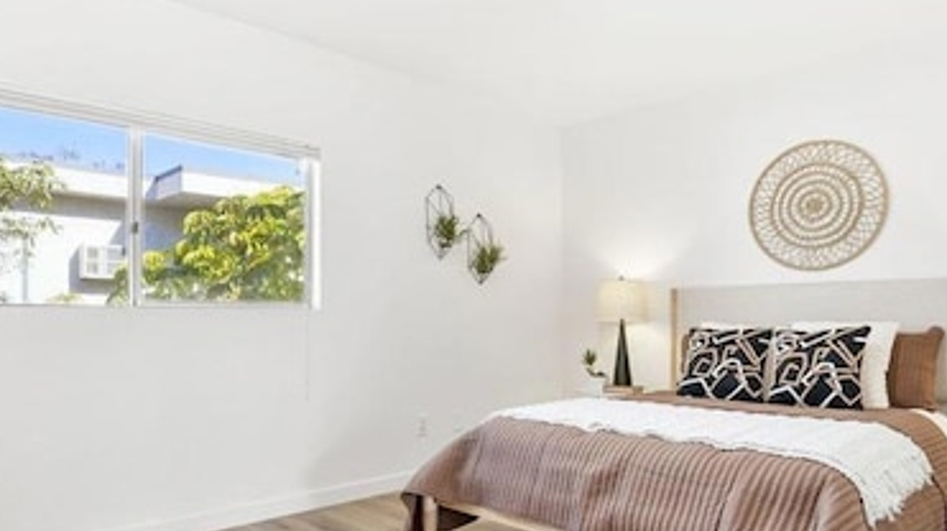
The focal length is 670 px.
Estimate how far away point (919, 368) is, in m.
3.121
